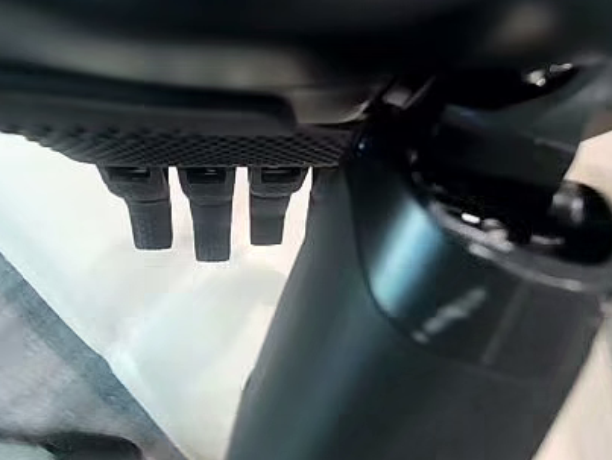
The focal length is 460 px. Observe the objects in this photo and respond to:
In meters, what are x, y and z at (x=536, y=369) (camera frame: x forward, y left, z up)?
(0.067, -0.031, -0.019)

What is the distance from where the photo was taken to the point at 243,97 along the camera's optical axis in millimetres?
60

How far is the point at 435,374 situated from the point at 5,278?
0.650 meters

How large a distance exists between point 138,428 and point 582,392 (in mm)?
499

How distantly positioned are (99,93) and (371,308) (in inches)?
1.88

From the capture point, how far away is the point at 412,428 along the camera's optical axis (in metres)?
0.073

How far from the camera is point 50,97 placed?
0.189ft

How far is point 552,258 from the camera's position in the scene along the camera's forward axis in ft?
0.211

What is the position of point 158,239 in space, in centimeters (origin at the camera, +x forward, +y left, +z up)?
(15.2, 5.0, -0.3)

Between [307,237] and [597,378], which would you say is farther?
[597,378]

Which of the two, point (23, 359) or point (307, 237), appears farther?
point (23, 359)

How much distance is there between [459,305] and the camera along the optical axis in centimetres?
6.4

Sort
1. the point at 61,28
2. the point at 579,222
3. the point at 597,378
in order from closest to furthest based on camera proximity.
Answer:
the point at 61,28 < the point at 579,222 < the point at 597,378

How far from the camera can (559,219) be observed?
0.234 feet

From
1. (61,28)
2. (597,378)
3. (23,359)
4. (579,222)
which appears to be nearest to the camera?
(61,28)

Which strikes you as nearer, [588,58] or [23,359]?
[588,58]

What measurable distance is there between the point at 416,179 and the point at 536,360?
0.029 metres

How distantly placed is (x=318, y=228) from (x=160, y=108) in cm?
3.4

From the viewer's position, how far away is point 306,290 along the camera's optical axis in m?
0.080

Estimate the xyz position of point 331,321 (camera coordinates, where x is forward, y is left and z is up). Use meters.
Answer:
(0.074, -0.004, -0.014)

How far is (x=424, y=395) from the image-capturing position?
7.0 centimetres

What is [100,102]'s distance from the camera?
0.193 feet
